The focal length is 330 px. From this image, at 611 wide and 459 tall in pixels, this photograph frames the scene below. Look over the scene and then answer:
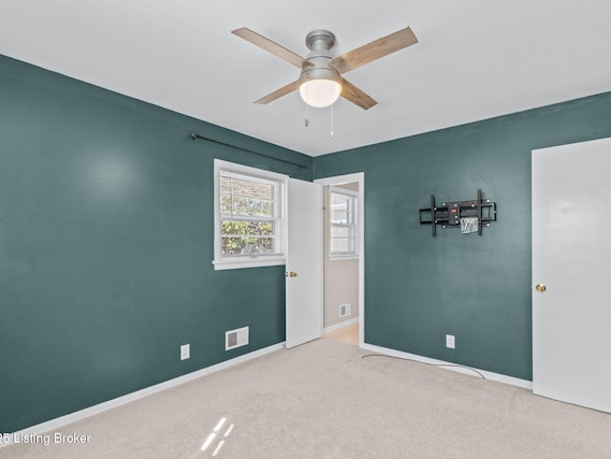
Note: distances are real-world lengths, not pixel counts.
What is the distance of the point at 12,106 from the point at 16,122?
99 mm

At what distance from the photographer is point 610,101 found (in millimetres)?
2626

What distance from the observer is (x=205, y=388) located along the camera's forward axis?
9.81 feet

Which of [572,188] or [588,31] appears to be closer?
[588,31]

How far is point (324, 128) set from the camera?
3525 millimetres

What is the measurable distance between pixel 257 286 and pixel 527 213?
2865 mm

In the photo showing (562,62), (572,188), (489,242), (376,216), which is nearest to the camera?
(562,62)

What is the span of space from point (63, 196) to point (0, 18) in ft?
3.62

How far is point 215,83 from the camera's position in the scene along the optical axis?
8.39 feet

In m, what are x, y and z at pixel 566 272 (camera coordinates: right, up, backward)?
(2.14, -0.35, -2.66)

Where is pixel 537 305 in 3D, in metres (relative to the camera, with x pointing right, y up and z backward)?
(1.99, -0.65, -2.78)

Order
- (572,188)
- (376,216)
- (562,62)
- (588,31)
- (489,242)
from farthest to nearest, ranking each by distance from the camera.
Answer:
(376,216), (489,242), (572,188), (562,62), (588,31)

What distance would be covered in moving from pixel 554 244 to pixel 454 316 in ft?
3.84

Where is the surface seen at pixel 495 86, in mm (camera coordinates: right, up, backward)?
(1493, 1121, -2553)

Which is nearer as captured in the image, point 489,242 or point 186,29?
point 186,29

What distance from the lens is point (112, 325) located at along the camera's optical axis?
2.70 m

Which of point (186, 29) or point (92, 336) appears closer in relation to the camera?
point (186, 29)

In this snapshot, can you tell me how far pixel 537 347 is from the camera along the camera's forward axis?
2772 mm

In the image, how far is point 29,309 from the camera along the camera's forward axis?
7.59ft

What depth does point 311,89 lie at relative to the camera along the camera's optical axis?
1.77 metres

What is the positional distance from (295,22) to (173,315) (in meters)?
2.60

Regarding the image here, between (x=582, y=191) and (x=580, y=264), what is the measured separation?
59 centimetres

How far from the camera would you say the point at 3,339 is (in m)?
2.22
